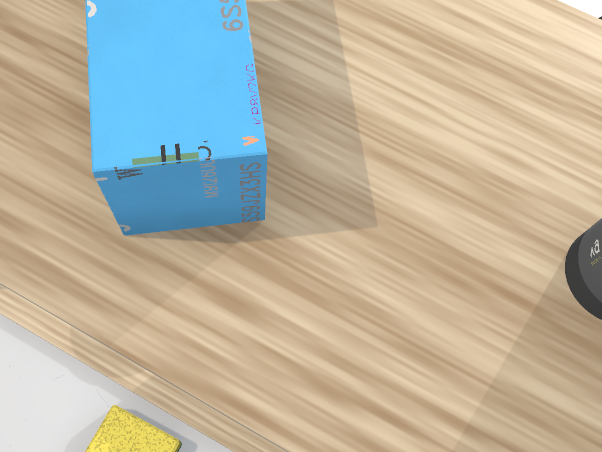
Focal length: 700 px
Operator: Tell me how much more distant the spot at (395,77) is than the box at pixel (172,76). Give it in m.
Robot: 0.090 m
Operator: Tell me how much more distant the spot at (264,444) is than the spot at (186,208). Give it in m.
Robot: 0.282 m
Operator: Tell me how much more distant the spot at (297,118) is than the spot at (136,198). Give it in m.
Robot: 0.066 m
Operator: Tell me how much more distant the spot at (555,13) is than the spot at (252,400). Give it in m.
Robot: 0.086 m
